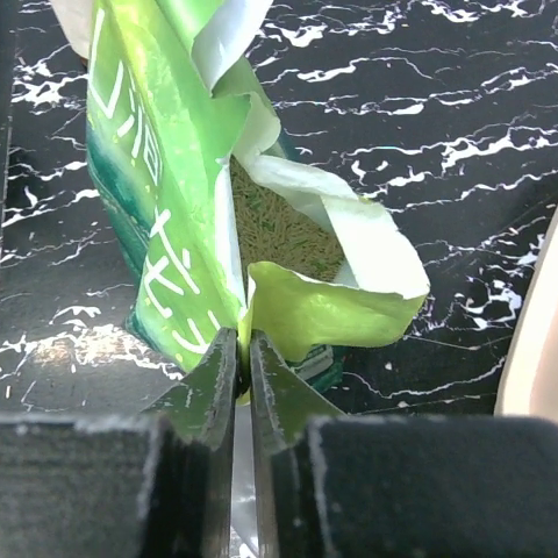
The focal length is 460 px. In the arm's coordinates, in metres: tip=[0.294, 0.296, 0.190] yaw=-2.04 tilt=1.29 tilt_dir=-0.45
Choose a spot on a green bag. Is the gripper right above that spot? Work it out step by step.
Green bag: pixel (236, 250)
Where the gripper would land: (244, 343)
Gap right in the picture ≈ 0.000 m
Gap up in the picture ≈ 0.020 m
Picture right, in the arm's axes = (cos(yaw), sin(yaw)) = (cos(-2.04), sin(-2.04)) = (-0.452, -0.892)
Picture up, in the arm's axes = (-sin(yaw), cos(yaw)) = (0.892, -0.452)
Move = gap right · picture right + gap up · picture up = 0.000 · (-0.452, -0.892) + 0.020 · (0.892, -0.452) = (0.018, -0.009) m
Target = tip + move = (0.294, 0.296) + (0.018, -0.009) = (0.312, 0.287) m
Distance to move = √(0.018² + (-0.009)²) = 0.02012 m
Lined up (within 0.02 m)? 0.02012 ≥ 0.02, so no
